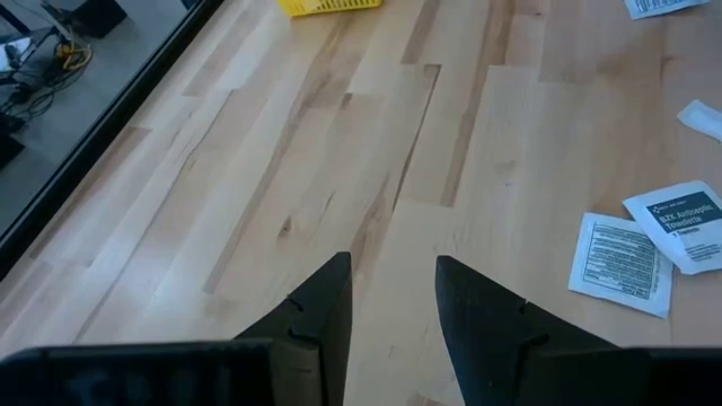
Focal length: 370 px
Do you need to move left to be aligned with the packet near (675,212)? Format: JSON

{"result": false}

How far is the packet near (675,212) from me, looking through this camera? Report lengths in inches. Format: JSON

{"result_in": 8.9}

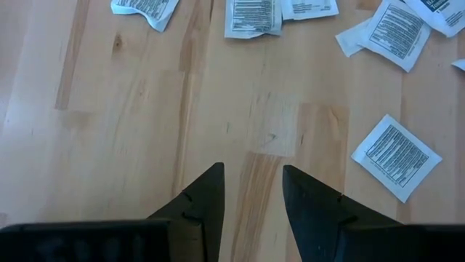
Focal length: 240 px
How far is the white packet near (254,19) from me, looking through this camera? Report lengths in inches. Format: JSON

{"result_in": 8.4}

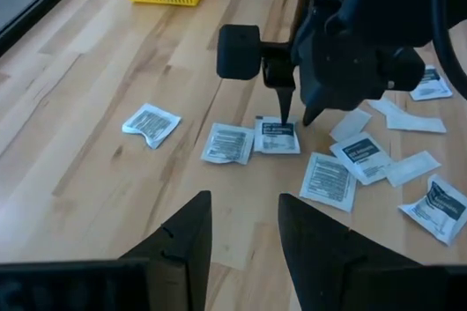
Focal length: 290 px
How far is the small white printed packet near (441,212) from me, looking through this camera? Report lengths in inches. Format: JSON

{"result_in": 10.4}

